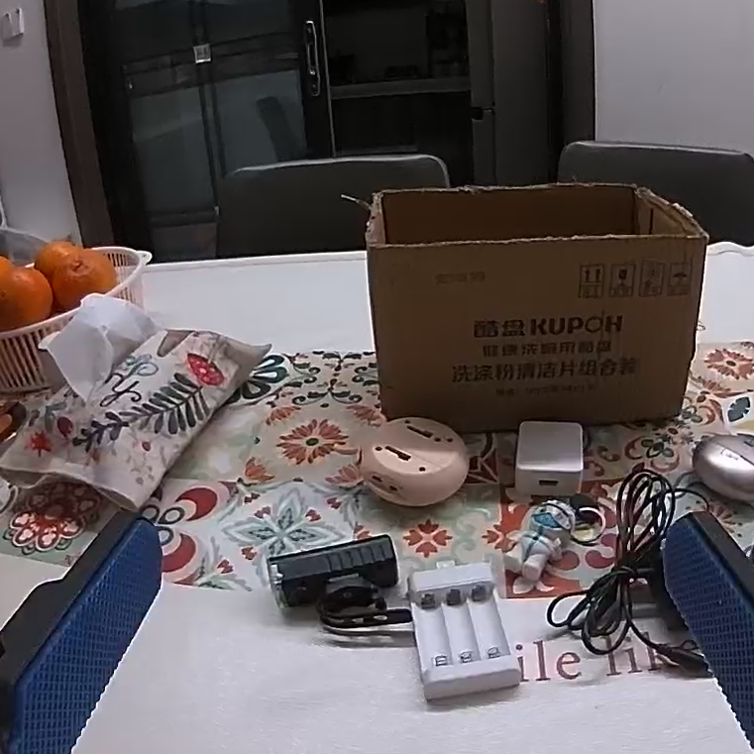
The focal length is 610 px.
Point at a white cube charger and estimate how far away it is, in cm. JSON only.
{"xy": [548, 468], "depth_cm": 37.0}
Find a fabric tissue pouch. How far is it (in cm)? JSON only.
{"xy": [113, 441], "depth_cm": 36.8}
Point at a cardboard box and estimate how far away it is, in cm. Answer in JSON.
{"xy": [548, 302], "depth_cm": 38.7}
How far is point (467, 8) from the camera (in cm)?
158.0
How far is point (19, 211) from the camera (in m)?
1.67
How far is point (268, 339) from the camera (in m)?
0.60
